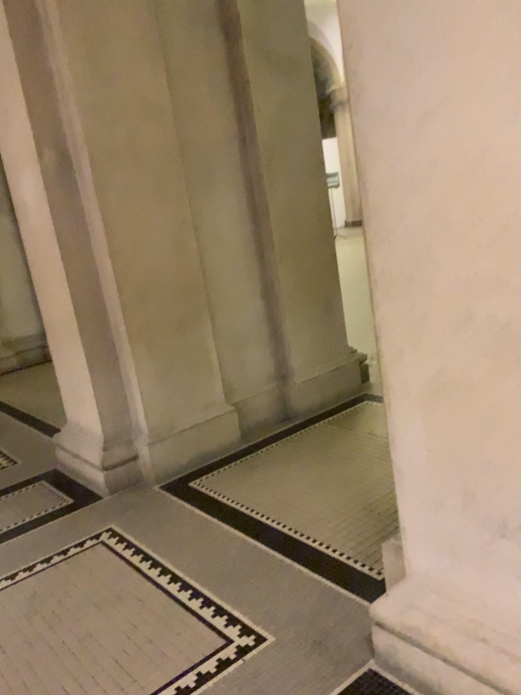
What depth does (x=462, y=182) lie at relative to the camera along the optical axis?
136cm

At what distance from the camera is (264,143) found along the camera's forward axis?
3.81 meters

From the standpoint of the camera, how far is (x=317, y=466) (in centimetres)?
335

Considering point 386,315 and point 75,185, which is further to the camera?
point 75,185

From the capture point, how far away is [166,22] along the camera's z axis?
3408 millimetres

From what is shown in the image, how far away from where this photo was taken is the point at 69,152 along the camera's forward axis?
3.16 meters

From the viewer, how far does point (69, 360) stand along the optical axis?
3.61 m

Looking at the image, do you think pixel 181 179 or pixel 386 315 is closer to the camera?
pixel 386 315

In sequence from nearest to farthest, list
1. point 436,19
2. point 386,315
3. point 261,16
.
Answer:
point 436,19 < point 386,315 < point 261,16

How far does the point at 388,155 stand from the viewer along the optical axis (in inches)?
58.8

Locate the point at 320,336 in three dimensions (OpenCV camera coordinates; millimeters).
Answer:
(405, -74, 4225)

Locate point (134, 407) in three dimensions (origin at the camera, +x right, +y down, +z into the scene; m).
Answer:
(-0.68, 0.32, 3.41)

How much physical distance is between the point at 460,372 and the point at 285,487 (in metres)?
1.81

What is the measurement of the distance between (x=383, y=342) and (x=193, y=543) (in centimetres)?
154

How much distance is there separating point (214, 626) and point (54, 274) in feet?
6.80

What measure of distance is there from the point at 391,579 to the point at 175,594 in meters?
0.85

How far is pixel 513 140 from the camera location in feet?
4.08

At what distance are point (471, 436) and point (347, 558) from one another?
111cm

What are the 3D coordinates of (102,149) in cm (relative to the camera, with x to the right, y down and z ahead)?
(-79, -99, 315)

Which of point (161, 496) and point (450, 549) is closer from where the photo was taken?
point (450, 549)

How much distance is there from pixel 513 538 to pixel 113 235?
245 centimetres

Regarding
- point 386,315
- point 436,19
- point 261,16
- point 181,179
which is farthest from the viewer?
point 261,16

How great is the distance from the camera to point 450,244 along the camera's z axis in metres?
1.42
